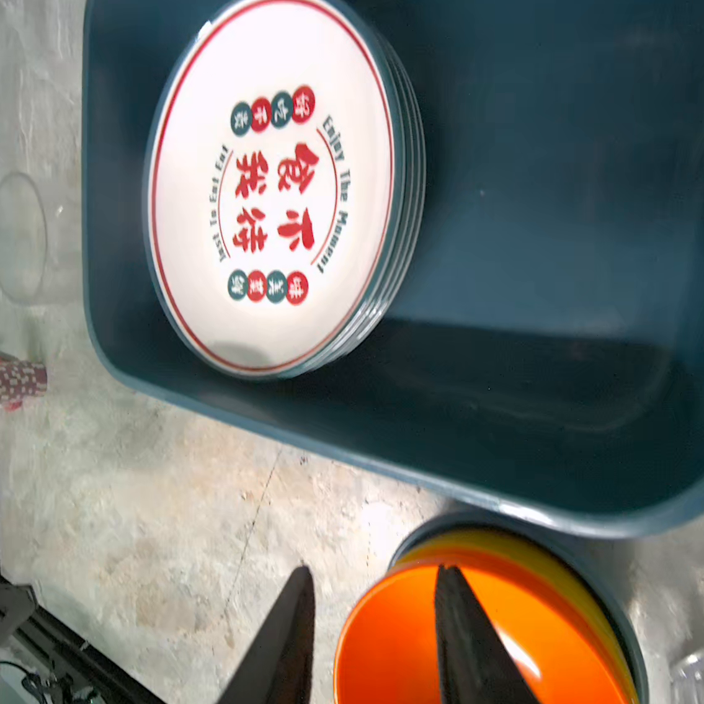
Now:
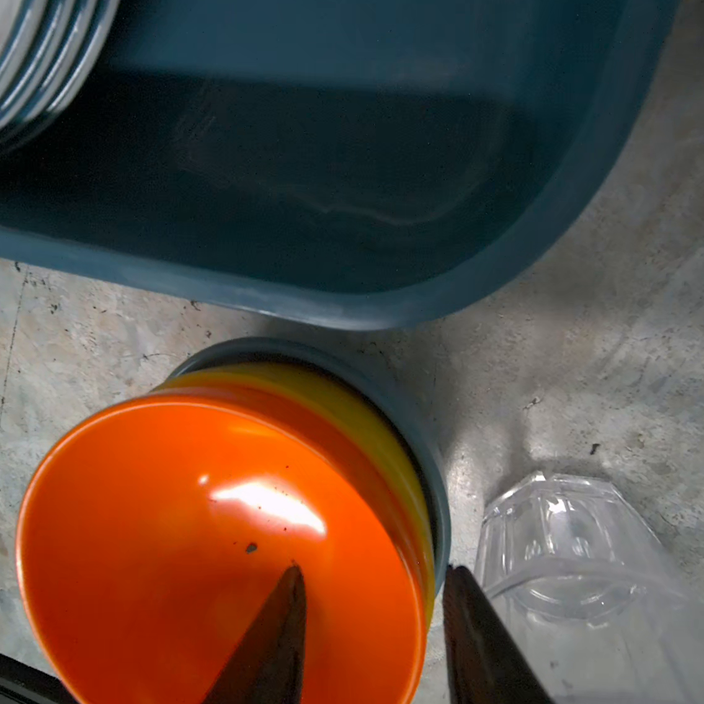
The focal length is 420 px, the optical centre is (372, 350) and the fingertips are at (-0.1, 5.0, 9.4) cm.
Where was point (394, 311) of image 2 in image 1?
[614, 526]
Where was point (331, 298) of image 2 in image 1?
[560, 512]
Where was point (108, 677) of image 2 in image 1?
out of view
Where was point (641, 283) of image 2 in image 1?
out of view
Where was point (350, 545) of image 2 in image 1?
[569, 689]
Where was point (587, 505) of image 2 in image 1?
out of view
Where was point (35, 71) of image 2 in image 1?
[345, 337]
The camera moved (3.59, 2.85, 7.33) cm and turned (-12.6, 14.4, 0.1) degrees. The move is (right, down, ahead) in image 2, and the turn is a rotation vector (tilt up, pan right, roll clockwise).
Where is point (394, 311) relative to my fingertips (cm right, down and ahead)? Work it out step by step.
Match in image 1: (614, 526)
Lens distortion: small, but non-square pixels can throw off triangulation
Estimated depth ≈ 8.5 cm
Right of the camera = (x - centre x) * depth / focal length = (394 - 372) * 8.5 / 420 = 0.4 cm
Down from the camera = (y - centre y) * depth / focal length = (311 - 350) * 8.5 / 420 = -0.8 cm
Offset = (right, down, depth) - fingertips = (0.4, -0.8, 8.5) - (-0.1, 5.0, 9.4) = (0.5, -5.8, -0.9) cm
Between the fingers? no
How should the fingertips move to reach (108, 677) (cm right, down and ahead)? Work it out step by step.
Match in image 1: out of view, so can't triangulate
Estimated depth ≈ 12.6 cm
Right of the camera ≈ -8.0 cm
Down from the camera ≈ 9.2 cm
Offset = (right, down, depth) - fingertips = (-8.0, 9.2, 12.6) - (-0.1, 5.0, 9.4) = (-7.9, 4.2, 3.2) cm
Between the fingers? no
